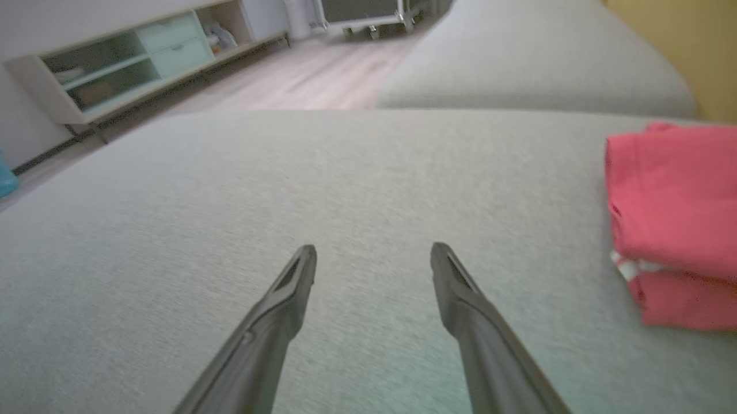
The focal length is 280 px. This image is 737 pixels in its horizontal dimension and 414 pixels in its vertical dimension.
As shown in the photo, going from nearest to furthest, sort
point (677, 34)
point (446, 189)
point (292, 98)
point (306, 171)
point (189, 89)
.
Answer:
point (446, 189) < point (306, 171) < point (677, 34) < point (292, 98) < point (189, 89)

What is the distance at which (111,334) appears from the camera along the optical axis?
0.20 m

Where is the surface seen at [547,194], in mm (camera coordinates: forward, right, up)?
(213, 135, 27)

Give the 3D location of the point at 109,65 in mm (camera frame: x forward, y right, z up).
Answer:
(1596, -1529, 969)

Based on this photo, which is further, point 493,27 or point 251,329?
point 493,27

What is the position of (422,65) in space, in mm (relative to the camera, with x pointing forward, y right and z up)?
(583, 110, 341)

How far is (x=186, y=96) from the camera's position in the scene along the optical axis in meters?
2.02

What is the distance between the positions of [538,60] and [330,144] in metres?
0.44

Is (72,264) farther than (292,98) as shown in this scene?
No

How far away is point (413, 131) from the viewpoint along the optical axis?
1.047ft

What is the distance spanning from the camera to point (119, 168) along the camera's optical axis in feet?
1.25

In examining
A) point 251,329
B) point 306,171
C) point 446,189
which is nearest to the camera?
point 251,329

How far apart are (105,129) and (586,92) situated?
2.47 m

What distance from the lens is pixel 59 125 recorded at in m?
1.57

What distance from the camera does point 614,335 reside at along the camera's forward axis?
0.463 feet

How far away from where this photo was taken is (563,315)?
15.2cm

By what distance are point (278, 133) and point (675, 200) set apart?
38.0cm

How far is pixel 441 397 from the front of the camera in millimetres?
136

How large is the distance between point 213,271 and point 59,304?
14.5cm

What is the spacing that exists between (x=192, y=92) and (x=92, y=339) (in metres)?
2.44

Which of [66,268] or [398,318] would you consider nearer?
[398,318]

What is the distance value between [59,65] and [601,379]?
239.3 cm

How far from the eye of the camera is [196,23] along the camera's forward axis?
1.86 m
